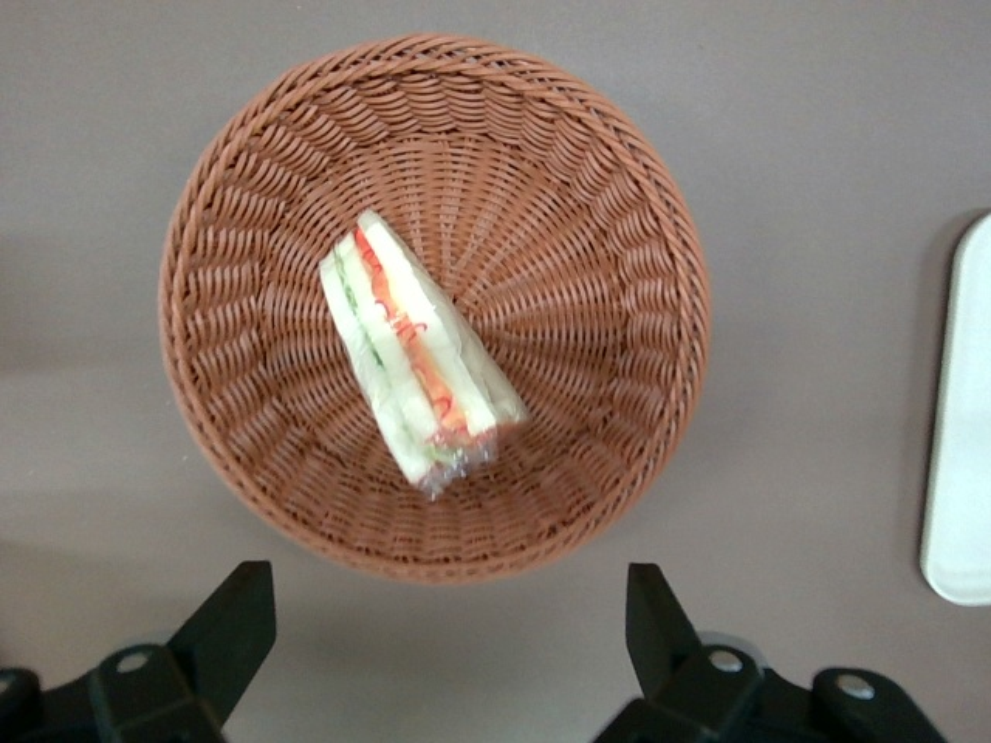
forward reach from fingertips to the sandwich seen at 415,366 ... 0.12 metres
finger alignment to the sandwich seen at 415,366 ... 0.03 metres left, 0.04 metres up
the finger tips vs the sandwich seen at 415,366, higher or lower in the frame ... lower
